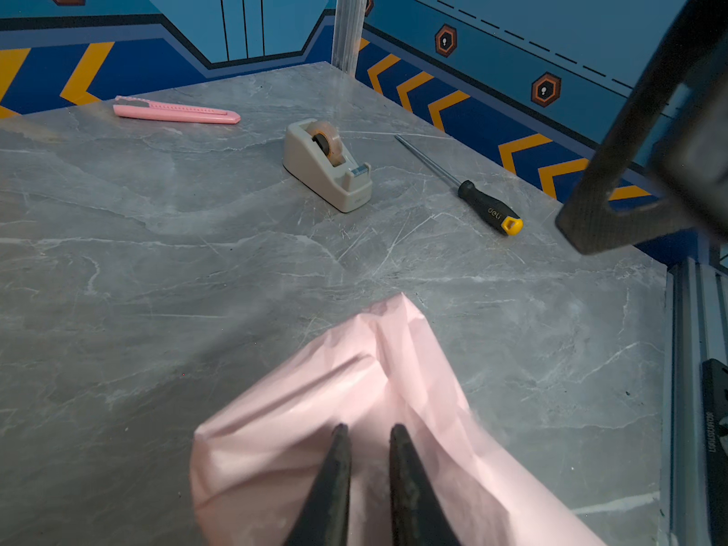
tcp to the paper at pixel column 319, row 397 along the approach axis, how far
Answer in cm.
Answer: 0.9 cm.
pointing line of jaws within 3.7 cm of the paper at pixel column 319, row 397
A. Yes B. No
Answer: A
